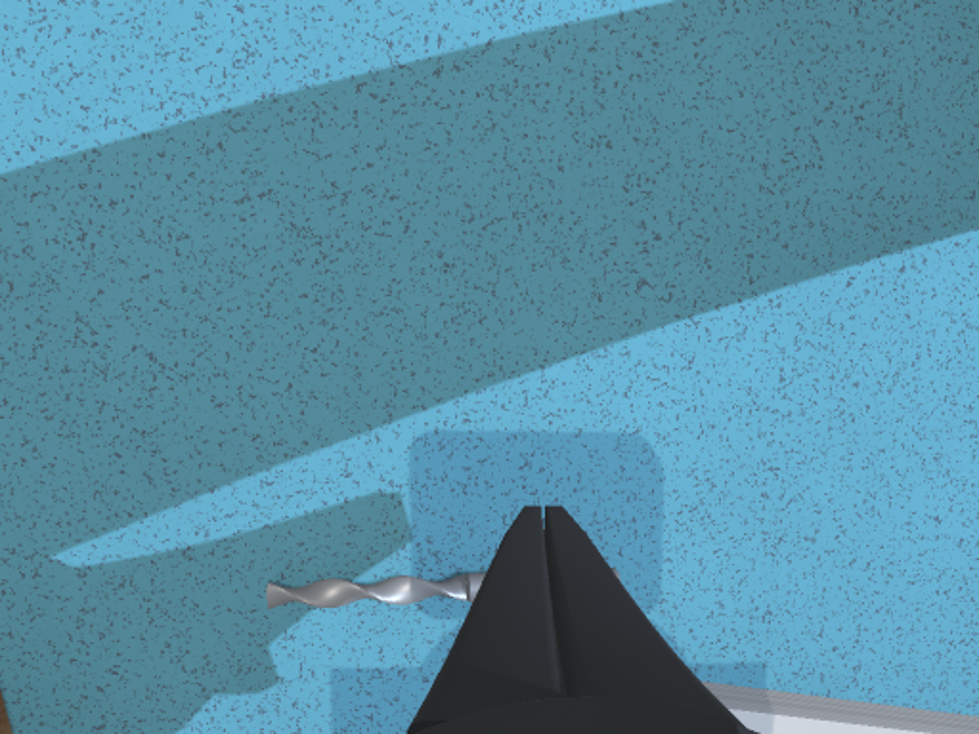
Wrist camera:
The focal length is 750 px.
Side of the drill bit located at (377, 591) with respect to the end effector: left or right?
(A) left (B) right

(A)

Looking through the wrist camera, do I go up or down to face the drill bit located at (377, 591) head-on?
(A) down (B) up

(A)

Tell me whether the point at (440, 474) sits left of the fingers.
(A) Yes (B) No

(A)

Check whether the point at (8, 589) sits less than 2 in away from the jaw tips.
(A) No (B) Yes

(A)

